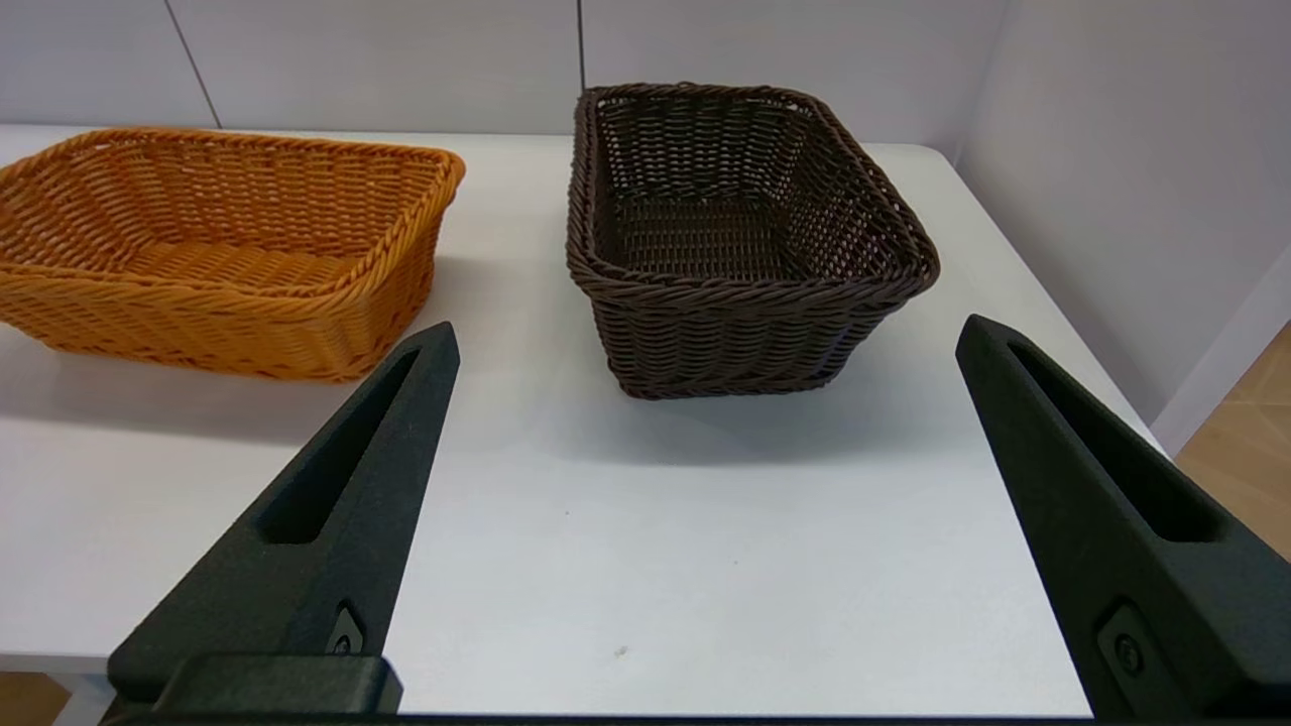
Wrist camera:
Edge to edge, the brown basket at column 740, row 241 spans 19.7cm.
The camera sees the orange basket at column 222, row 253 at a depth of 50.4cm.
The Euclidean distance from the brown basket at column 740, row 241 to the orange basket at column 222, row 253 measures 40.8cm.
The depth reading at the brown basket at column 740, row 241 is 52.9cm.
